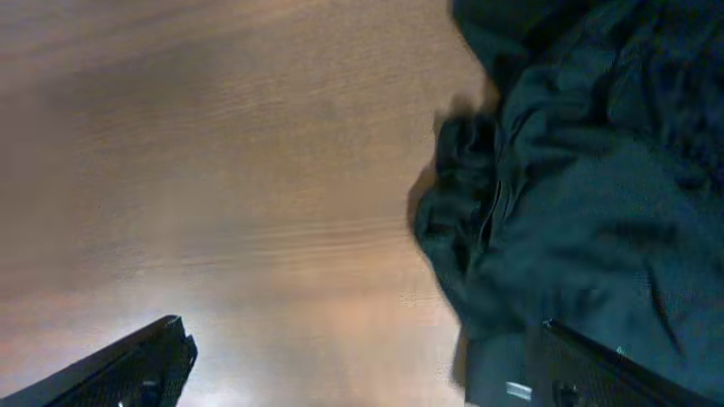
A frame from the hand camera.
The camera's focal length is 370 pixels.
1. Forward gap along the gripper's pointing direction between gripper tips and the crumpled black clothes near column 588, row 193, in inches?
9.6 in
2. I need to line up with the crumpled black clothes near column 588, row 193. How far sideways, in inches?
8.4 in right
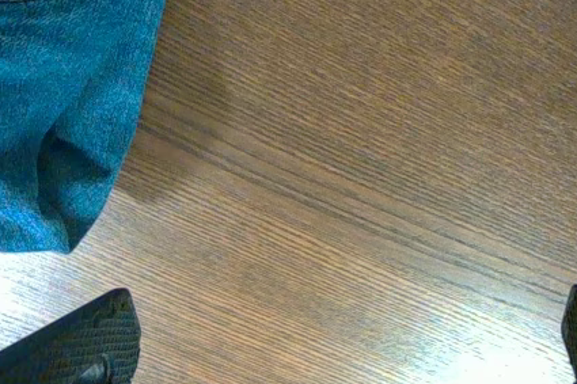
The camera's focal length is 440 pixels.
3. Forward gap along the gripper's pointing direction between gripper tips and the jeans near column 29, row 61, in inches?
2.9 in
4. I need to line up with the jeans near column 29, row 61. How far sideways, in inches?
4.3 in left
